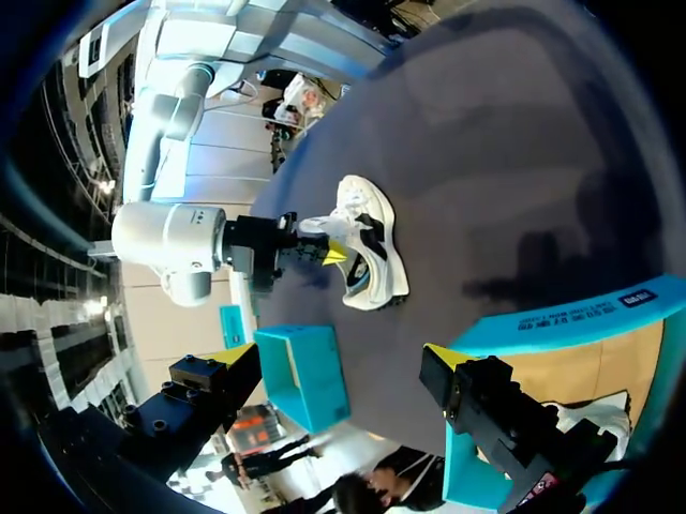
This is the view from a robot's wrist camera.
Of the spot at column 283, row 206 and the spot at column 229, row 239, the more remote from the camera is the spot at column 283, row 206.
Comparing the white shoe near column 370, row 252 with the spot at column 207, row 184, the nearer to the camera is the white shoe near column 370, row 252.
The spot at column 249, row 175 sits 2.42 m from the camera.
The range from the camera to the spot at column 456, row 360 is 0.08 m.
